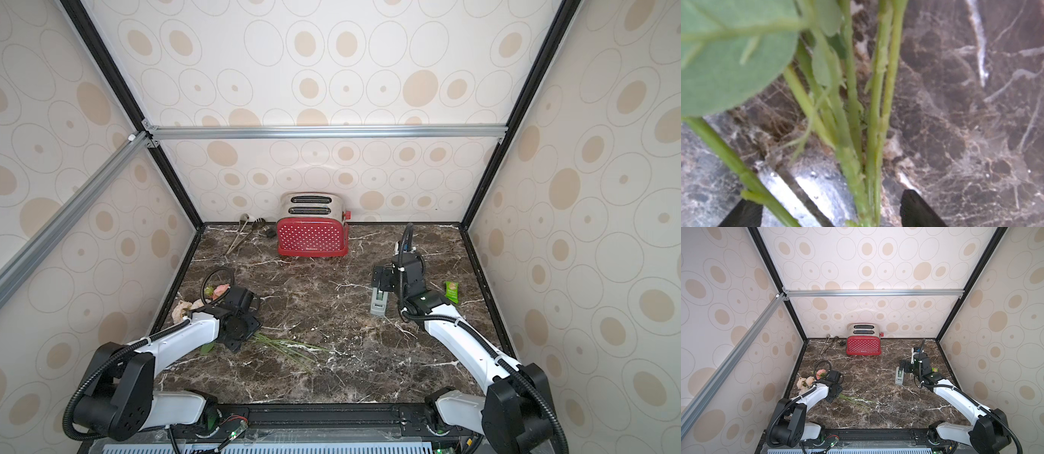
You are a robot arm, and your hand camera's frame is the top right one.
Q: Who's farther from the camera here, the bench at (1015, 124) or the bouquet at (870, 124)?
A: Looks like the bench.
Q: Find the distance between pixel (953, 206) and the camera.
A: Around 137 millimeters.
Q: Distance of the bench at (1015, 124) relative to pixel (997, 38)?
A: It's about 50 millimeters.
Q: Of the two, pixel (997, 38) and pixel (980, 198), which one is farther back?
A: Pixel (980, 198) lies farther out.
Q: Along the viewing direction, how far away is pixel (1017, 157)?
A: About 141 millimeters from the camera.
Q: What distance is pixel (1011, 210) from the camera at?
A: That's 155 millimeters.
